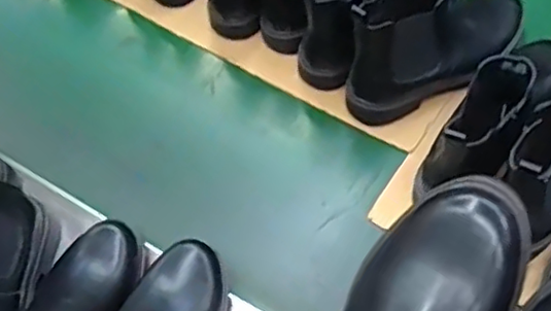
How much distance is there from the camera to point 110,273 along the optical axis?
0.646 meters

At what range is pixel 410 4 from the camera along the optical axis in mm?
709

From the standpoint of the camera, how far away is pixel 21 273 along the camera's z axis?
2.160 ft

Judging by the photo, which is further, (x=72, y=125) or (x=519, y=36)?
(x=72, y=125)

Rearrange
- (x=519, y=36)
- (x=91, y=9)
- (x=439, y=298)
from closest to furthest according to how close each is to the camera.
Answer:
(x=439, y=298) < (x=519, y=36) < (x=91, y=9)

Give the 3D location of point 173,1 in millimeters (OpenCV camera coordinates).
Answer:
(-144, -218, 931)

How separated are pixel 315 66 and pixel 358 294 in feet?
1.422

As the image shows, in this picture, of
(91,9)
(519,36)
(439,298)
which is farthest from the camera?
(91,9)

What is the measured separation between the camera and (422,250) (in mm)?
391

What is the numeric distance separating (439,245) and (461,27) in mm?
415

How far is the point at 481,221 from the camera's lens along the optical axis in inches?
15.01

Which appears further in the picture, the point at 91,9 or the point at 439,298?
the point at 91,9

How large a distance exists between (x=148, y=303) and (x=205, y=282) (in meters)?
0.061

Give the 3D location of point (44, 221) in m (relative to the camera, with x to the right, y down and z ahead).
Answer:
(-0.249, 0.072, 0.705)

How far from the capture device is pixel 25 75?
3.414 ft

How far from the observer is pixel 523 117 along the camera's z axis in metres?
0.604

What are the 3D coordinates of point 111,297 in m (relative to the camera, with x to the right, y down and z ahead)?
(-0.159, 0.138, 0.630)

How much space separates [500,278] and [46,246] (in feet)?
1.642

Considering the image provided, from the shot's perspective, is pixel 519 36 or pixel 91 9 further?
pixel 91 9

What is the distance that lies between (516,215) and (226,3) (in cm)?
56.9

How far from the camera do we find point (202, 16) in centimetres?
91.3

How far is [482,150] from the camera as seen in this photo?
23.78 inches

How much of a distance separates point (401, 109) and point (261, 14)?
221mm
